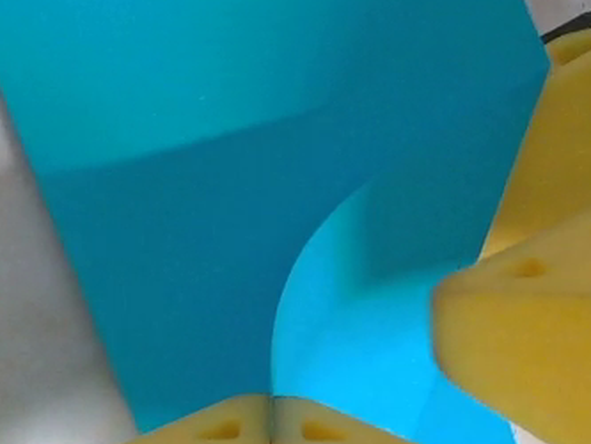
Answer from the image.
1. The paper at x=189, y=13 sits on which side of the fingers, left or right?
left
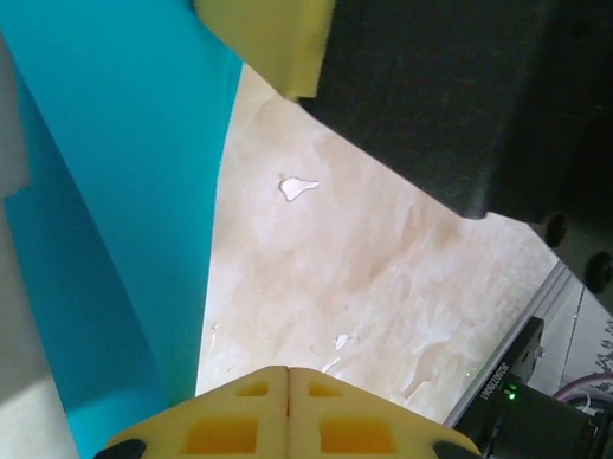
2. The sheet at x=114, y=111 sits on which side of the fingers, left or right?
left
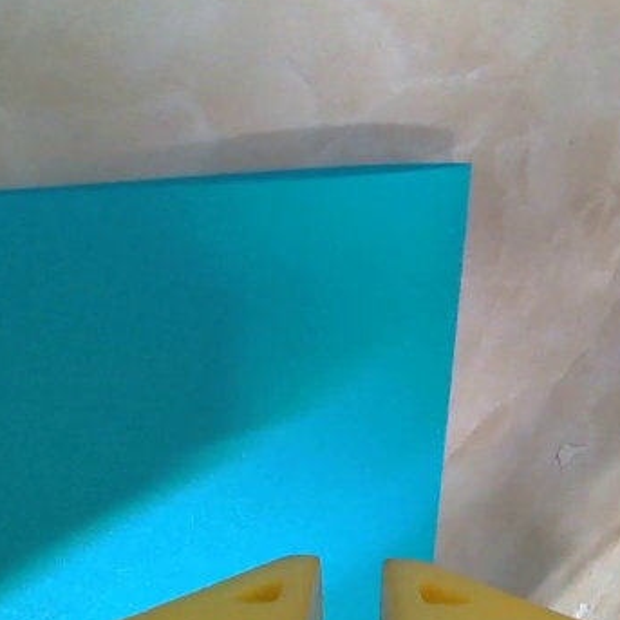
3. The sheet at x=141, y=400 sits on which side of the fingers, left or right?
left
